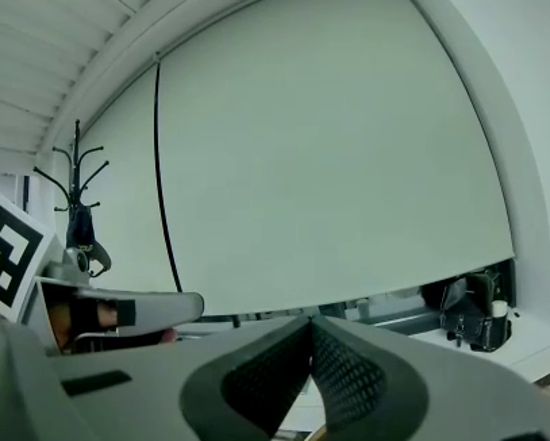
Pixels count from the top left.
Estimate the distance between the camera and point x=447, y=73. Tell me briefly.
Close to 59.5 cm.
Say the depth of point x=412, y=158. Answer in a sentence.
It's about 68.7 cm away.
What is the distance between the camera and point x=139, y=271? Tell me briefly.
Close to 133.9 cm.
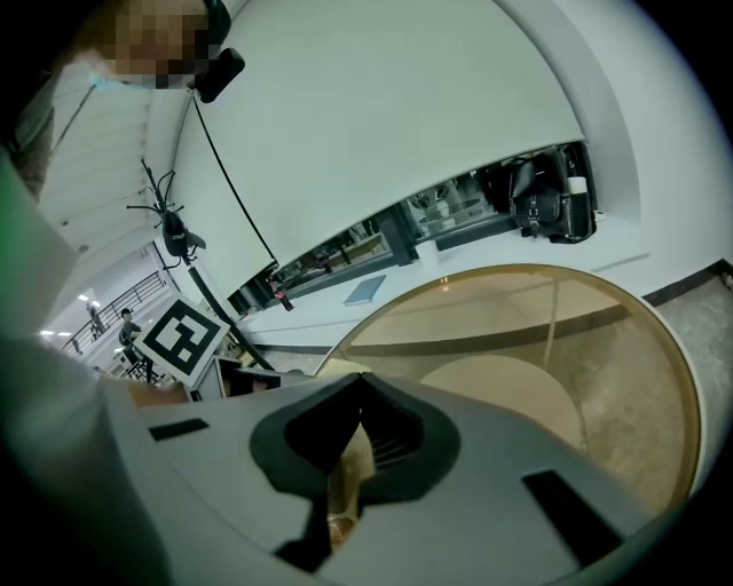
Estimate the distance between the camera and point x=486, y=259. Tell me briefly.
Close to 52.5 cm.
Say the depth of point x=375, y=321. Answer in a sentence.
It's about 45.3 cm away.
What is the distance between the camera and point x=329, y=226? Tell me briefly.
Close to 83.1 cm.
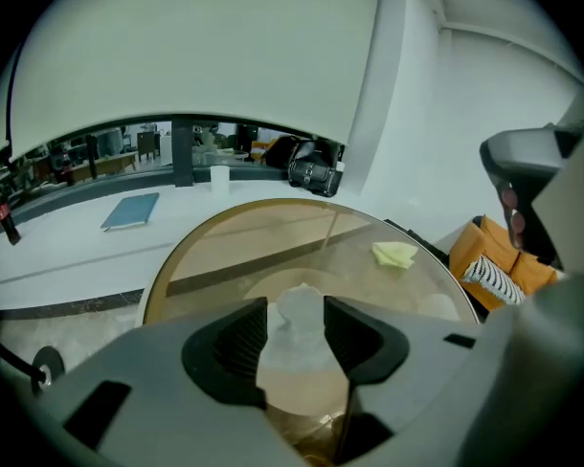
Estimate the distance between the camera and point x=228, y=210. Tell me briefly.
Close to 30.3 cm.
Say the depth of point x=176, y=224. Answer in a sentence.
It's about 36.2 cm away.
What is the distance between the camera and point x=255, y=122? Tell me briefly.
Close to 50.1 cm.
